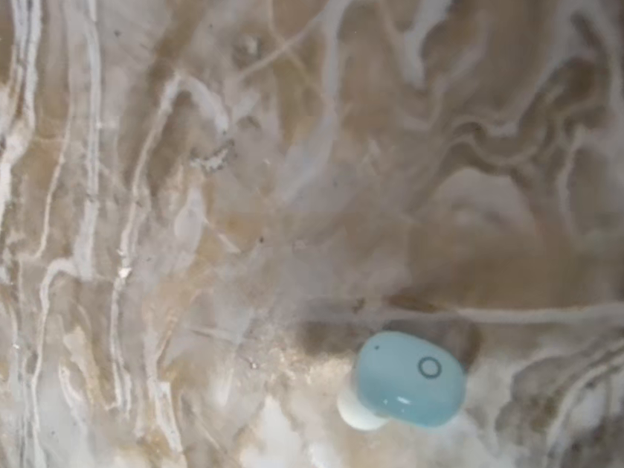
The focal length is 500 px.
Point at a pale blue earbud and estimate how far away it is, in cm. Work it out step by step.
Pixel: (405, 382)
Edges: (349, 380), (465, 380)
Apparent size = 465 - 349 = 116 px
True size ~ 2.2 cm
Depth = focal length * true size / apparent size = 500 * 2.2 / 116 = 9.5 cm
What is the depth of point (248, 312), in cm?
11.9
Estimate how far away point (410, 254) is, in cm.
9.8
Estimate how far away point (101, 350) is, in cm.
14.7
